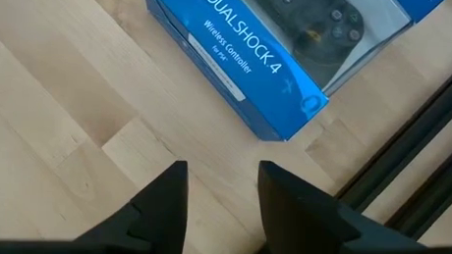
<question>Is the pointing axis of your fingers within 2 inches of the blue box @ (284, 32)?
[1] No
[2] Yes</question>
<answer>1</answer>
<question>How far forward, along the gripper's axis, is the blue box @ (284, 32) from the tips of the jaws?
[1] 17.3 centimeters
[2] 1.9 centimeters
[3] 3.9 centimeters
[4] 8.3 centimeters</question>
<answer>1</answer>
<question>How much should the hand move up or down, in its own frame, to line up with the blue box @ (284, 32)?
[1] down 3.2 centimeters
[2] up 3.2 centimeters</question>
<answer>2</answer>
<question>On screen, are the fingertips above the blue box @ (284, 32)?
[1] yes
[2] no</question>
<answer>2</answer>
